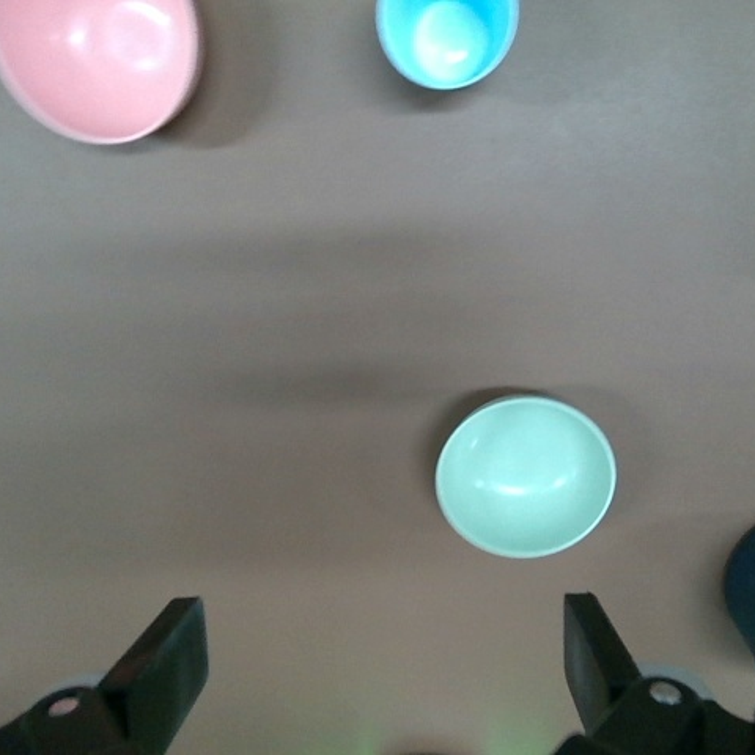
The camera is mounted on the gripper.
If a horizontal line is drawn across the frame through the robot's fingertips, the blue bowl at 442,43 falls above it.
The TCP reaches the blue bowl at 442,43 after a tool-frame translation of 2.4 centimetres right, 25.7 centimetres up and 27.5 centimetres forward.
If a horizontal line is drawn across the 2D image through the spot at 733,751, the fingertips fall above it.
